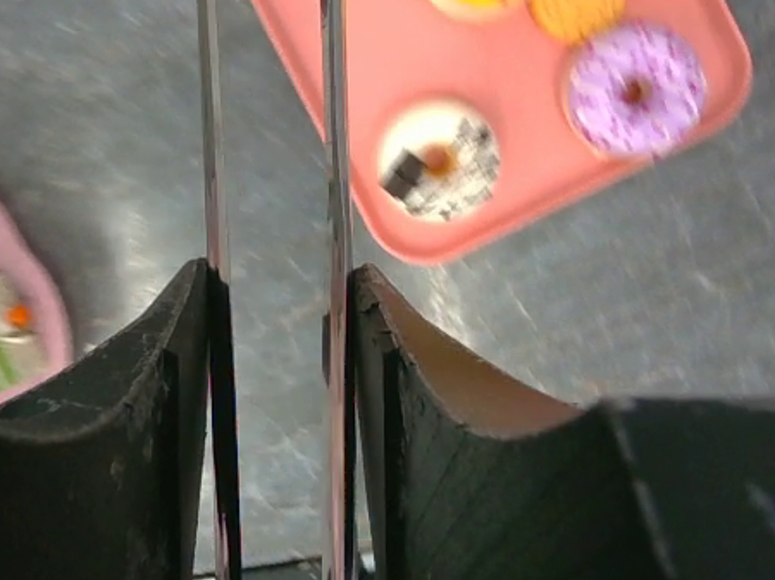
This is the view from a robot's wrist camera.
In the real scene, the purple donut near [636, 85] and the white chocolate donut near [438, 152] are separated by 10.8 centimeters, point to point.
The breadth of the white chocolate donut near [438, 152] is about 6.3 centimeters.
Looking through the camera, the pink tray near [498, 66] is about 37.5 centimeters away.
